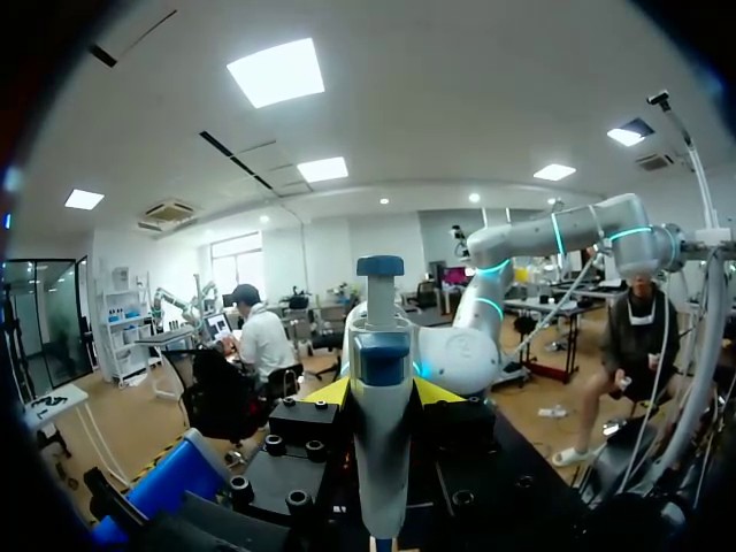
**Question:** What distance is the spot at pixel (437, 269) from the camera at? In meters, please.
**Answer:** 5.18 meters

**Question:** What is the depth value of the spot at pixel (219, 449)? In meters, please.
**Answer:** 1.27 meters

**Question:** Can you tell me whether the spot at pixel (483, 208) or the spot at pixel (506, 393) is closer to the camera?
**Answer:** the spot at pixel (506, 393)

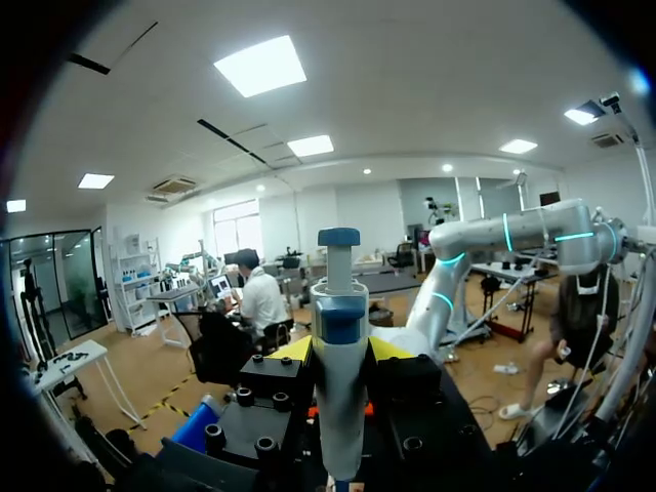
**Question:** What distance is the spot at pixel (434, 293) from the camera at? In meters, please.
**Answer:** 0.50 meters

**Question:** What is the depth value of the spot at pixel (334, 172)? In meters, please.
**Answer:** 4.14 meters

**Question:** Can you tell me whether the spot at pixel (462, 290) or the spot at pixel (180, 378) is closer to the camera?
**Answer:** the spot at pixel (180, 378)

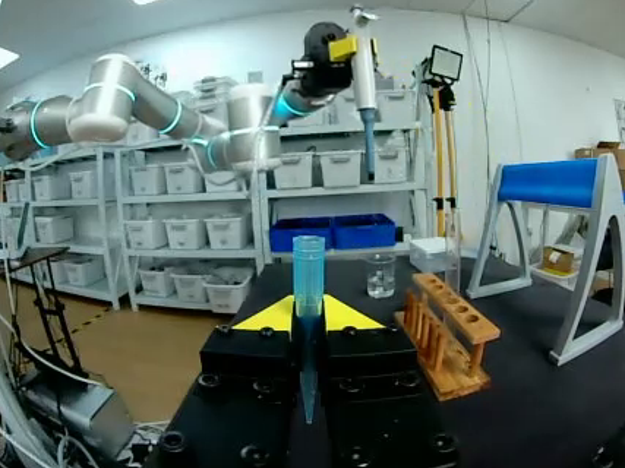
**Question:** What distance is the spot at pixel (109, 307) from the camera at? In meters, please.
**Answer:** 2.28 meters

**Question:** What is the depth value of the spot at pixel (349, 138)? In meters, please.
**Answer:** 2.36 meters

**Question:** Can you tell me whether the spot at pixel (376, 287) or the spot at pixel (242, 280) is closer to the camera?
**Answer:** the spot at pixel (376, 287)

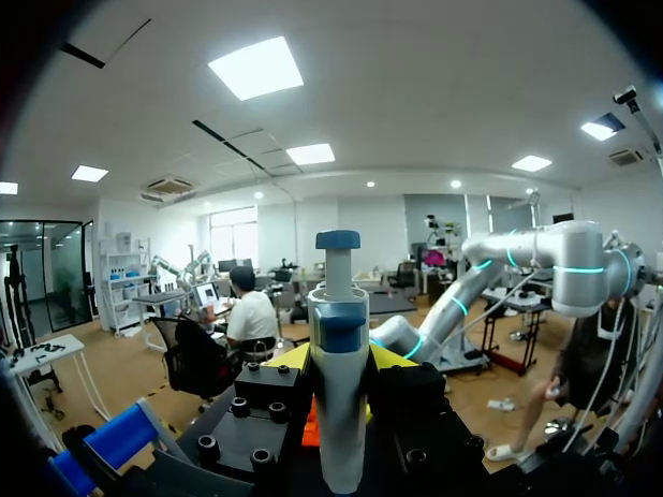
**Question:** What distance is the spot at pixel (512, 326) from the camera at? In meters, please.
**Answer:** 2.54 meters

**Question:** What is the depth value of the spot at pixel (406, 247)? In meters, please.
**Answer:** 5.23 meters

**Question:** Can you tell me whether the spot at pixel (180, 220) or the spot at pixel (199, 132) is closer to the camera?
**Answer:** the spot at pixel (199, 132)

